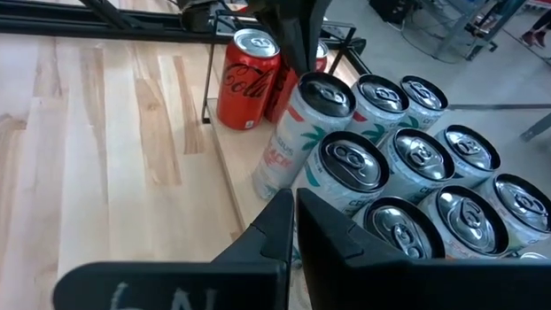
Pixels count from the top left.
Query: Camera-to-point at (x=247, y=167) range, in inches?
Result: It's 14.6in away.
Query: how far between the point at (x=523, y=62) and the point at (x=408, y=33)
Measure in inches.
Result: Roughly 71.9in in a straight line.
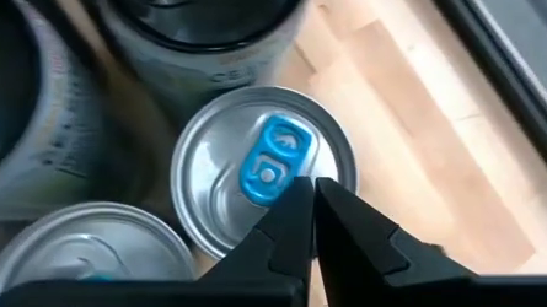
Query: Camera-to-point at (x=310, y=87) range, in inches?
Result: It's 11.9in away.
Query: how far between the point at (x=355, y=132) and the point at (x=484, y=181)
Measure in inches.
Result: Roughly 4.3in in a straight line.
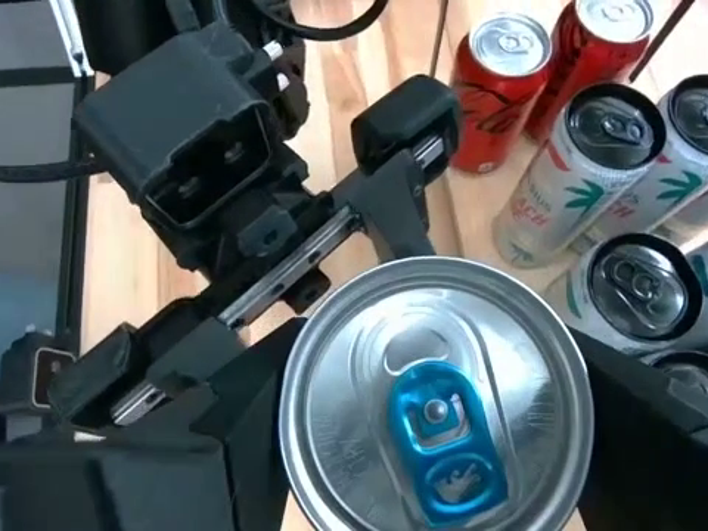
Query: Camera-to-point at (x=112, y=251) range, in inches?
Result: It's 17.5in away.
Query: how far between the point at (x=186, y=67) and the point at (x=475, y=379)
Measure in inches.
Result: Roughly 5.0in in a straight line.
